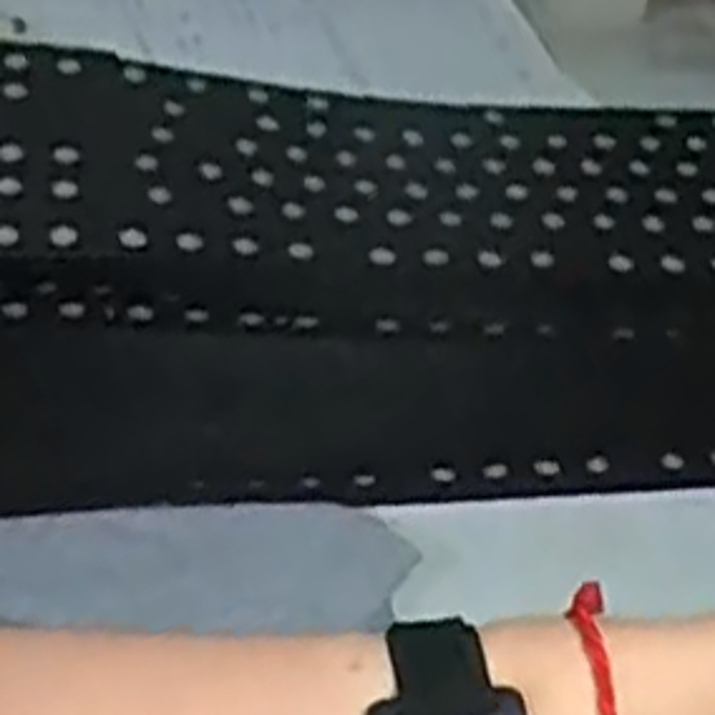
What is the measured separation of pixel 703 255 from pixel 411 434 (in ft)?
0.444

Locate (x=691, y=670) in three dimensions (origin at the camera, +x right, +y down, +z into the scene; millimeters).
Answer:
(76, 71, 353)

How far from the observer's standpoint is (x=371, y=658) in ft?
1.206

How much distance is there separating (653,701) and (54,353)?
0.893 feet

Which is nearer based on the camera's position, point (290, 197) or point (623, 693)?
point (623, 693)

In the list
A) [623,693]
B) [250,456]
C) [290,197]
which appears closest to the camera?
[623,693]

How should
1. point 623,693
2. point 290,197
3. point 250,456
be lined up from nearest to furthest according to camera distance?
point 623,693 < point 250,456 < point 290,197

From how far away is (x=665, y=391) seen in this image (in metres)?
0.583

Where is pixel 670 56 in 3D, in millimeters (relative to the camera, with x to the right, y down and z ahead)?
(187, -179, 963)

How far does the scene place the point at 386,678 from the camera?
0.366m

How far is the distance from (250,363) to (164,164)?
9.0 cm

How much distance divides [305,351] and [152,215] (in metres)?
0.073

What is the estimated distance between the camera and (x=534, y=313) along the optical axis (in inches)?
22.89

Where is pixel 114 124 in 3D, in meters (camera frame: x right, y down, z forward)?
(-0.093, -0.088, 0.606)

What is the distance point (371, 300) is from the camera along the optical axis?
0.570 metres

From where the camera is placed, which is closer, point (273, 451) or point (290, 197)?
point (273, 451)

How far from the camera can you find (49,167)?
56.9 cm

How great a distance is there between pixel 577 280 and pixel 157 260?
156 mm

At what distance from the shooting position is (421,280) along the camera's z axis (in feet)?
1.885

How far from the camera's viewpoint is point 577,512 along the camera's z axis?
545 millimetres

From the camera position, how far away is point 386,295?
0.572 m

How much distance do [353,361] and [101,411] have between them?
0.092 metres
